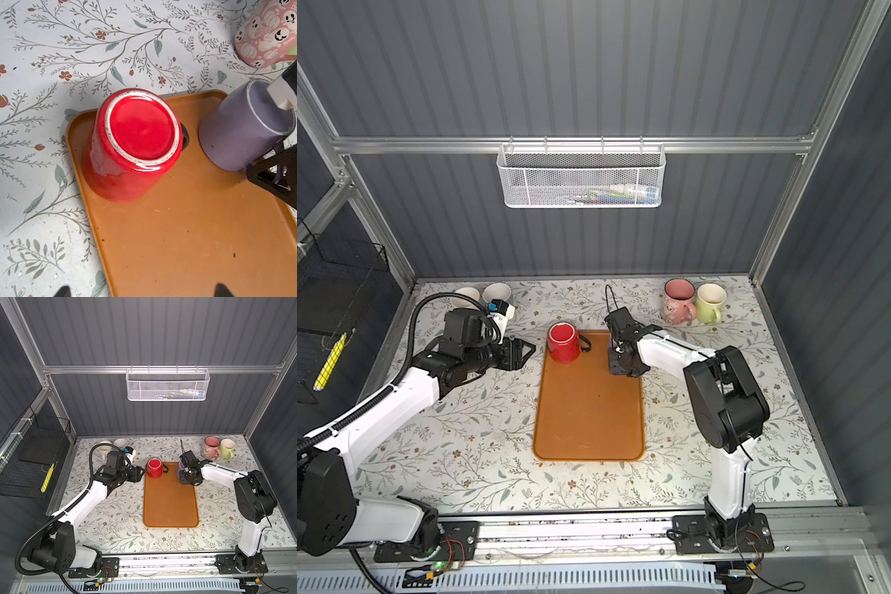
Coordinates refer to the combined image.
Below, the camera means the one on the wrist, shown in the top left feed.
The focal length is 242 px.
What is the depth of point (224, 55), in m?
0.43
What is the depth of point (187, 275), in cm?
26.8
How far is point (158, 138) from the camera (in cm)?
21.7
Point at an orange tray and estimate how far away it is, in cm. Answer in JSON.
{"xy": [207, 243], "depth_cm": 29.0}
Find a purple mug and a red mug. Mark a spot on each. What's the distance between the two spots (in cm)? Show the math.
Purple mug: at (242, 129), depth ≈ 28.0 cm
Red mug: at (133, 143), depth ≈ 20.6 cm
Gap in the image plane ≈ 12.5 cm
Depth gap = 28.0 - 20.6 = 7.4 cm
Distance = √(gap in the image plane² + depth gap²) = √(12.5² + 7.4²) = 14.5 cm
